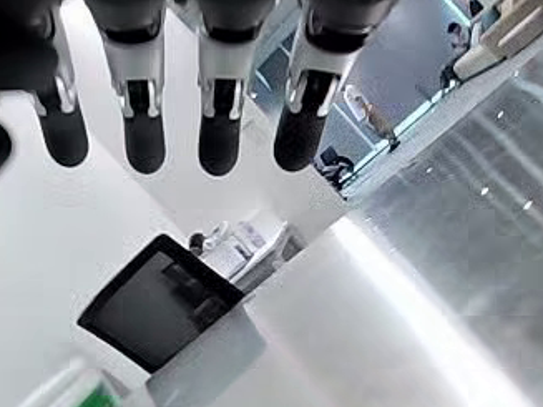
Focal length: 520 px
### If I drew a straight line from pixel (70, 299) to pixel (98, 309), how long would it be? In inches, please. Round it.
6 inches.

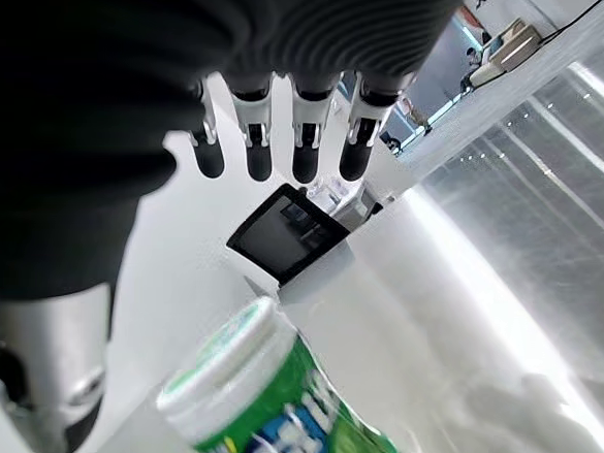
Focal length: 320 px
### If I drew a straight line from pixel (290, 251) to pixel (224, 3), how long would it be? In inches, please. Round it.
40 inches.

